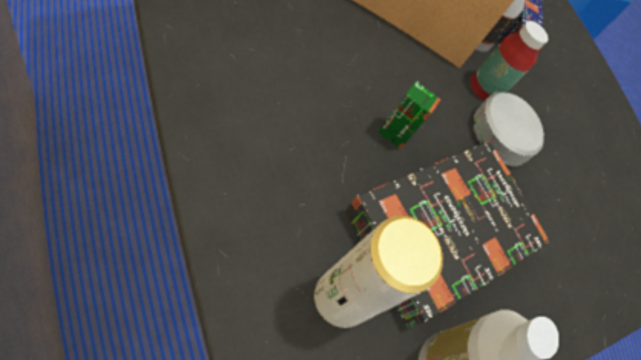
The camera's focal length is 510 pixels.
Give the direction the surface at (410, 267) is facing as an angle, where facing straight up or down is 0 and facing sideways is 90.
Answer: 0°.
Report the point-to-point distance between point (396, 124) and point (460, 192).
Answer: 92 mm.
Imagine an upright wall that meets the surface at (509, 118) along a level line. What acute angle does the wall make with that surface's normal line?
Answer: 0°.
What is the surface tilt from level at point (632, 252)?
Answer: 0°.
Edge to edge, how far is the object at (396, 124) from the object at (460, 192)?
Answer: 36 mm.
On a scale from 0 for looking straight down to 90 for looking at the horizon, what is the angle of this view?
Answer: 32°.
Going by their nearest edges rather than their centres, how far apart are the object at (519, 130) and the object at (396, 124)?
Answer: 87 mm.
